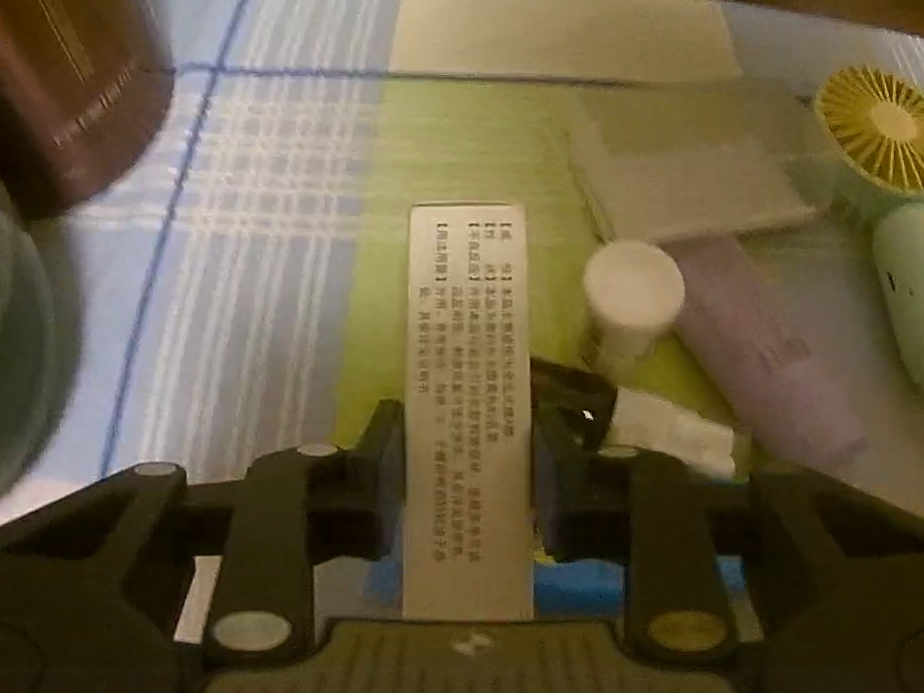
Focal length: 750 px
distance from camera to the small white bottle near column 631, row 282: 190mm
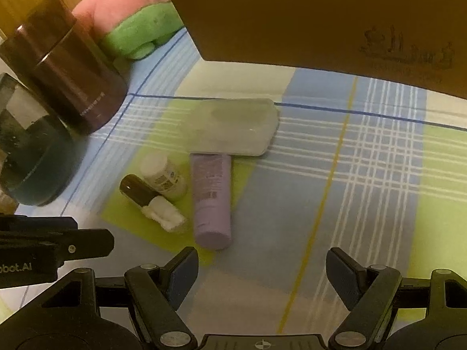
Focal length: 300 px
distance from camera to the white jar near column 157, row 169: 236mm
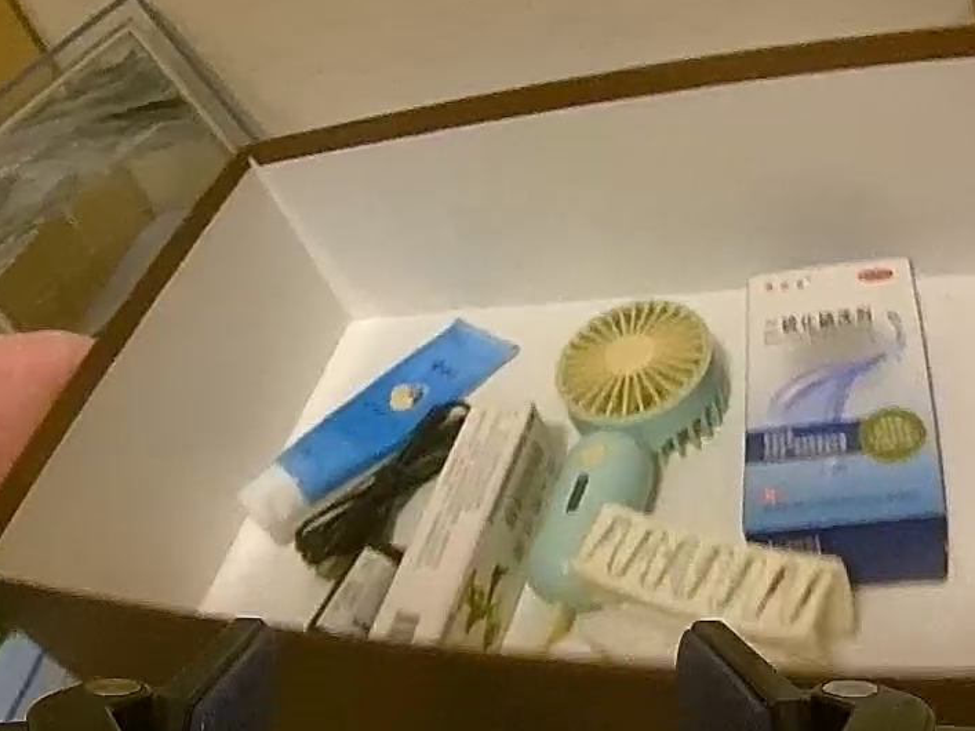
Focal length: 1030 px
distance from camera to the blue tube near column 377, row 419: 458mm
